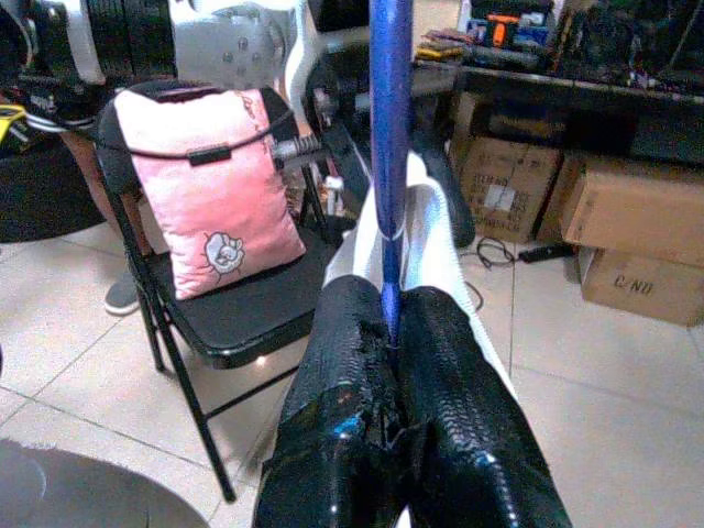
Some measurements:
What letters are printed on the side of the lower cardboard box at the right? C/NO
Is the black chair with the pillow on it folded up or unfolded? Unfolded
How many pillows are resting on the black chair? One
Q: distance between the pink cushion at (204, 210) and the spot at (386, 189)? No need to be exact. 799 mm.
whether the pink cushion at (204, 210) is farther from the viewer than the spot at (46, 85) Yes.
